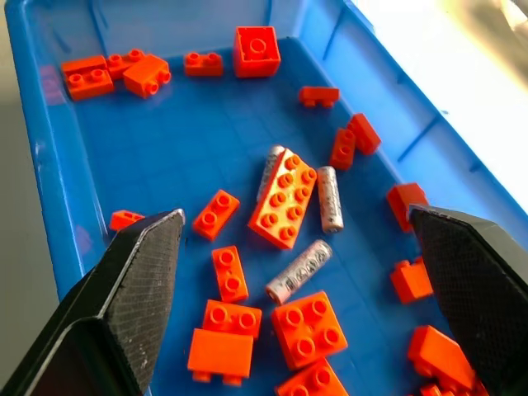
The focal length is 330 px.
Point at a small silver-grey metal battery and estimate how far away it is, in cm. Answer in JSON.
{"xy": [312, 259], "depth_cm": 19.2}
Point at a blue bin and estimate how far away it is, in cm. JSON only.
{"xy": [114, 152], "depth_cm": 21.7}
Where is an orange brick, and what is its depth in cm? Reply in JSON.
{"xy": [277, 216], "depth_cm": 19.3}
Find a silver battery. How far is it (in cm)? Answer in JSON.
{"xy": [275, 150], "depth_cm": 22.2}
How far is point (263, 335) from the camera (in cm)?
17.7
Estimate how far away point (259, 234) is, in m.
0.206
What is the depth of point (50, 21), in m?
0.207
